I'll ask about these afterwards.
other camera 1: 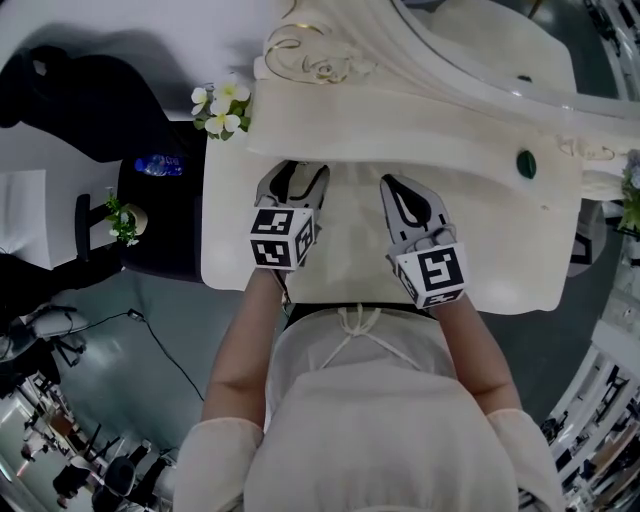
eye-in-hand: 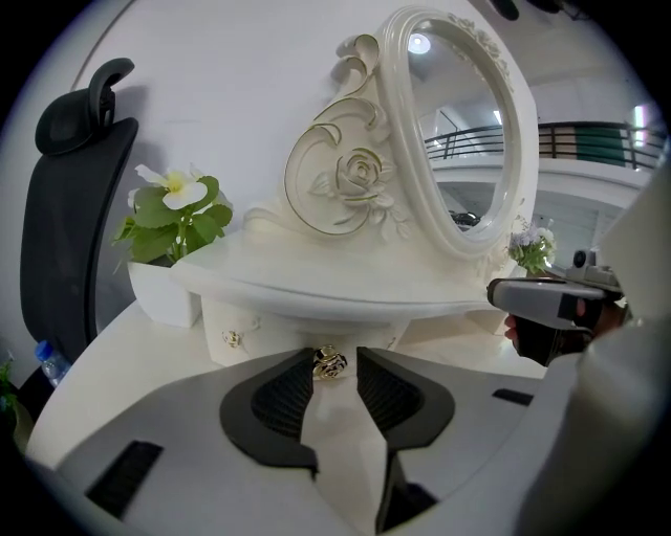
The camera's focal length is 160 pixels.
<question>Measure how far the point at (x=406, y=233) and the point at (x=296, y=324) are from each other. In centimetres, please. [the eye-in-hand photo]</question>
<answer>21.3 centimeters</answer>
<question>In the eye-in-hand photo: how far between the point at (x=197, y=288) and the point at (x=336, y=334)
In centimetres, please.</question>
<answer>8.9 centimeters</answer>
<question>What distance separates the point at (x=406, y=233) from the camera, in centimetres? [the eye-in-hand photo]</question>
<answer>23.5 centimeters</answer>
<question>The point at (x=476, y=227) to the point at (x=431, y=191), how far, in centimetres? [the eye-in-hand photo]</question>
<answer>26.0 centimeters</answer>
